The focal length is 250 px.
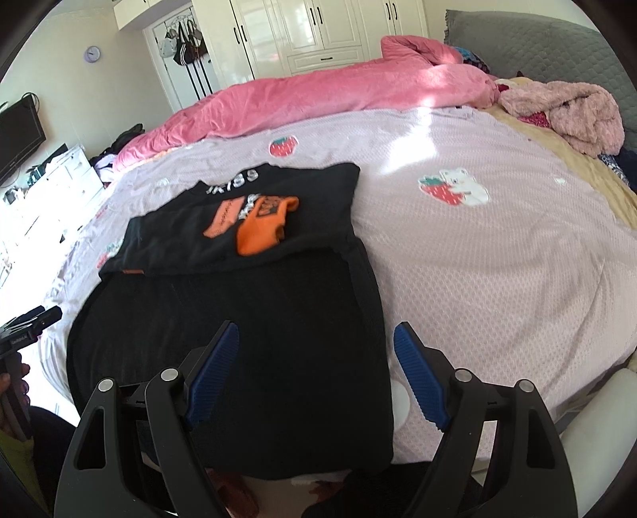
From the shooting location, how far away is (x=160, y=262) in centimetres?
25.5

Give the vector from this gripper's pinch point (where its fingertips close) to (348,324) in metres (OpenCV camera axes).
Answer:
(0.021, 0.008, 0.042)

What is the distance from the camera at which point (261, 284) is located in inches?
8.46

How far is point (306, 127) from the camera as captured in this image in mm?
472

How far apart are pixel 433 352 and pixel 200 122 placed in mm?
850

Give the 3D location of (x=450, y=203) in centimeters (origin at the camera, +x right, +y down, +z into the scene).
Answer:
(15.6, -6.9, 24.9)

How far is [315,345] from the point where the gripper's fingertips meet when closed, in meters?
0.045

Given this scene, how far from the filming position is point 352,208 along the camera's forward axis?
0.888 ft

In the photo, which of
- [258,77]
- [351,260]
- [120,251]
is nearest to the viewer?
[351,260]

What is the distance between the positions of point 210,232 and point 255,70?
2.622 meters

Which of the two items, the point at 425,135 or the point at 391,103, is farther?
the point at 391,103

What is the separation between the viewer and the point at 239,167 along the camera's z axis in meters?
0.429

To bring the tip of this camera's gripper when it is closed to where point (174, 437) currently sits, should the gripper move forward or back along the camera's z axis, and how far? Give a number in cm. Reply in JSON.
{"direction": "back", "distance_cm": 8.6}

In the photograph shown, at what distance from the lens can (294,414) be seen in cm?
14.2

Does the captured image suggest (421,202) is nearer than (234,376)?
No

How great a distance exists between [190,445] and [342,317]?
0.467 feet

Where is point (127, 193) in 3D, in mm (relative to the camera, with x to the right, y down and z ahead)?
(-533, -193, 515)

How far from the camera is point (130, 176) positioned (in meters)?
0.610

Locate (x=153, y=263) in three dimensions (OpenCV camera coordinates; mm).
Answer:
(-204, 1, 257)

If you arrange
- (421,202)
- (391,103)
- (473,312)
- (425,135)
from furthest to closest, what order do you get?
(391,103) > (425,135) > (421,202) > (473,312)

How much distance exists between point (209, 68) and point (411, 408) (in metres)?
3.626

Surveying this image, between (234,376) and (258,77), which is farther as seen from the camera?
(258,77)

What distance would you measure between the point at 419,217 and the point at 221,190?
0.977ft

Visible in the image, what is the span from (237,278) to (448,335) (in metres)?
0.190

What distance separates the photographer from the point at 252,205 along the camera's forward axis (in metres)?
0.284

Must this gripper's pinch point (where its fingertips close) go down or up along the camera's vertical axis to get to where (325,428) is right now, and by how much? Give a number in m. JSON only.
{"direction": "down", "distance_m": 0.072}

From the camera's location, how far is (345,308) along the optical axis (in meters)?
0.179
